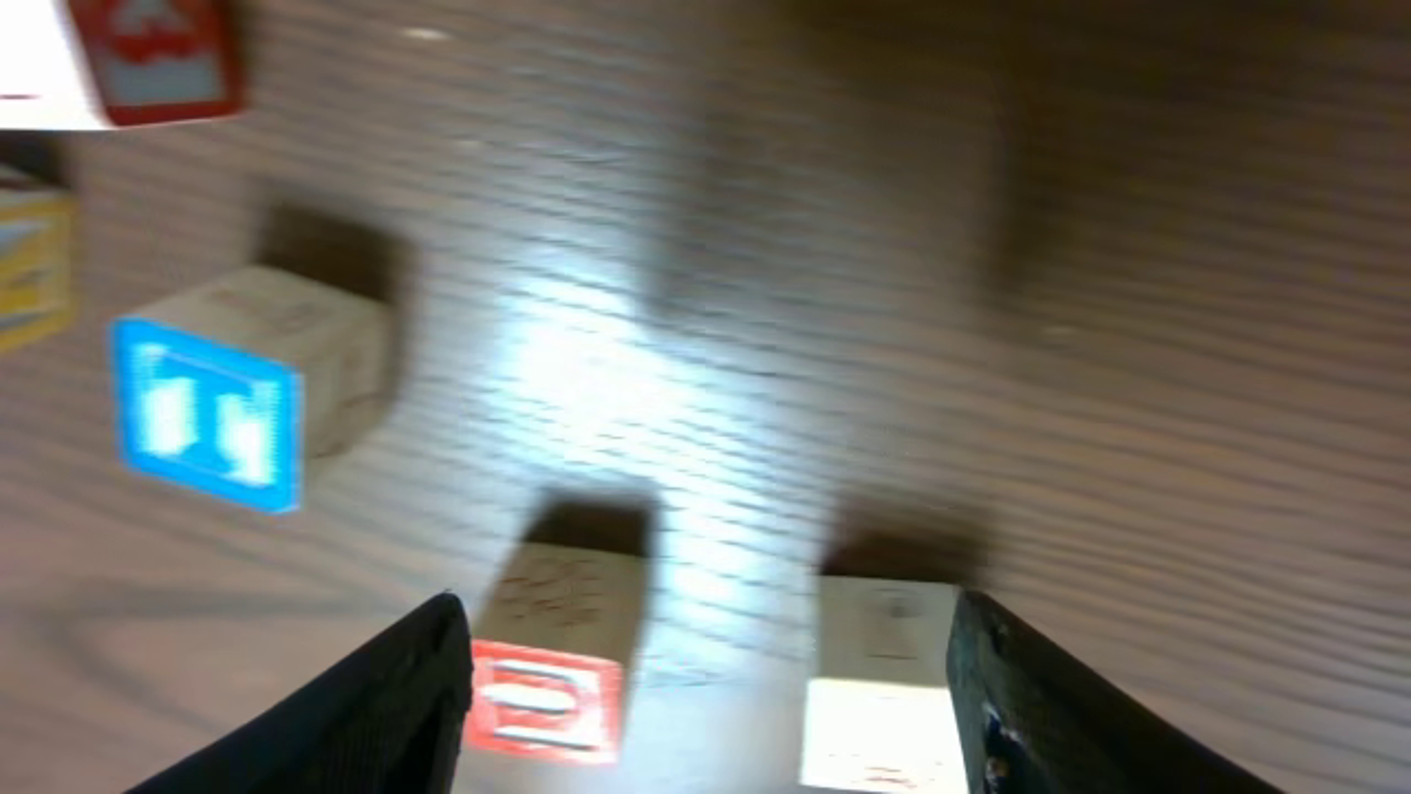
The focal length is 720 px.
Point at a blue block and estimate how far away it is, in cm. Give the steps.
Position in the image: (208, 398)
Opposite edges: (117, 387), (298, 445)
Span in pixels = sqrt((298 - 117)^2 + (445 - 387)^2) = 190 px
Real span: about 3.1 cm
Depth = focal length * real span / span in pixels = 720 * 3.1 / 190 = 11.7 cm
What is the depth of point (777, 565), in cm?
15.0
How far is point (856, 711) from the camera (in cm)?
12.6
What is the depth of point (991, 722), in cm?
8.5
